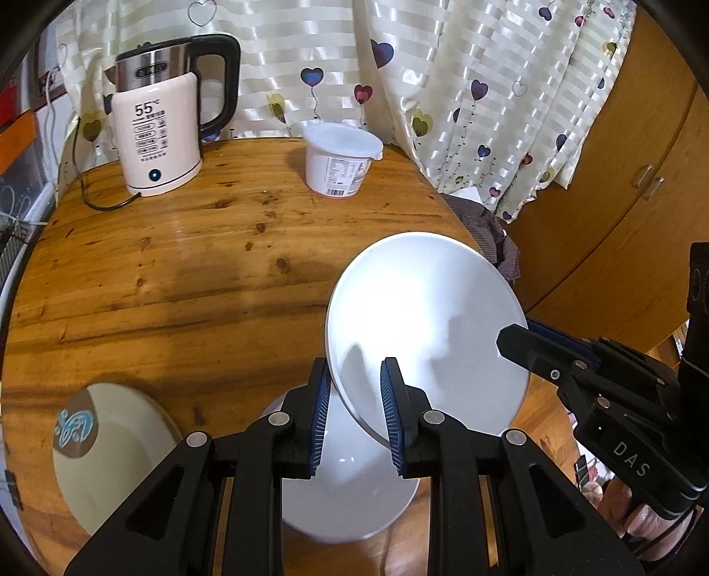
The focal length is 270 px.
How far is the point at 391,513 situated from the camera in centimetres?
14.9

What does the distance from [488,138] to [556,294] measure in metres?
0.60

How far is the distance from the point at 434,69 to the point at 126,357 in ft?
2.37

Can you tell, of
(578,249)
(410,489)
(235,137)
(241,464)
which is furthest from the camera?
(578,249)

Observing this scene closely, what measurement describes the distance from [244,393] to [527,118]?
0.94 meters

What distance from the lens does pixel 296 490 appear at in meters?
0.15

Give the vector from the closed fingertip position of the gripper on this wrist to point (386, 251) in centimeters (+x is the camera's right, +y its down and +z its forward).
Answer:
(1.8, -5.8, 0.6)

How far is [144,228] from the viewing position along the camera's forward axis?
282 millimetres

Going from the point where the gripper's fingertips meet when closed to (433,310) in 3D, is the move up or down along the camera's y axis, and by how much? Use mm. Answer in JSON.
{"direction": "up", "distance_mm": 27}

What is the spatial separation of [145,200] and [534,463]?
19.26 inches

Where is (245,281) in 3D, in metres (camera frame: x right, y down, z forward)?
(-0.116, -0.017, 0.280)

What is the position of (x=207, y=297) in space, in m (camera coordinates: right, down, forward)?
(-0.152, 0.000, 0.257)

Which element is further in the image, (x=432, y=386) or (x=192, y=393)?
(x=192, y=393)

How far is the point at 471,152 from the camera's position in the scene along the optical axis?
73.1cm

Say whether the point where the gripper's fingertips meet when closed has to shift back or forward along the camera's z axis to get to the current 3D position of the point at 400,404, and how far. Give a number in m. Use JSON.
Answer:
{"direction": "back", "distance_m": 0.046}

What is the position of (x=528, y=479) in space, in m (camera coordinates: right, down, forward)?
(0.044, 0.045, 0.046)

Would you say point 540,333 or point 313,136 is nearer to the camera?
point 540,333

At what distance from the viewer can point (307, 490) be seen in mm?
148

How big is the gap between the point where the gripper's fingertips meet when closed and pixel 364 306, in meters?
0.03

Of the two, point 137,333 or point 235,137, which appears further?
point 235,137

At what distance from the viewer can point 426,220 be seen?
16.70 inches

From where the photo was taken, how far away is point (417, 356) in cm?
15.7

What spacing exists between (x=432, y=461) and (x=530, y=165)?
3.126 feet

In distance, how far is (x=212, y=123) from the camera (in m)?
0.33

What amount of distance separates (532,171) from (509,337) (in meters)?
0.87

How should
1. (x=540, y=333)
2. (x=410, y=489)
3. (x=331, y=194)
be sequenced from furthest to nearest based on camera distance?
1. (x=331, y=194)
2. (x=410, y=489)
3. (x=540, y=333)

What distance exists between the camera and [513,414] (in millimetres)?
112
